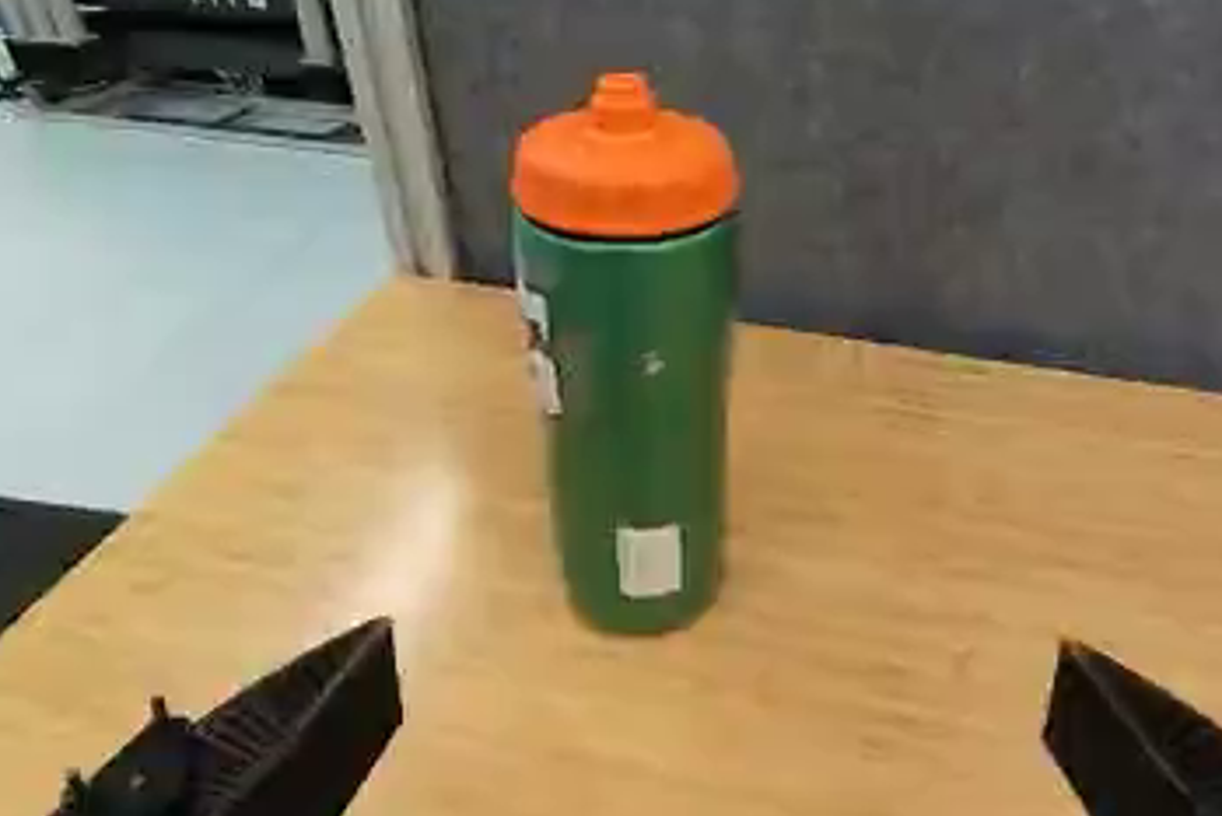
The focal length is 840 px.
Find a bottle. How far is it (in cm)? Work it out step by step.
Position in the image: (642, 415)
Endpoints: (530, 353), (730, 353)
Size in pixels = 730 - 530 = 200 px
Physical size: about 6.6 cm
Depth = focal length * physical size / size in pixels = 840 * 6.6 / 200 = 27.7 cm
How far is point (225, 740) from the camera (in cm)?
13.6
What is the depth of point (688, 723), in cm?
33.6
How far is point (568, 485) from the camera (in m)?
0.31
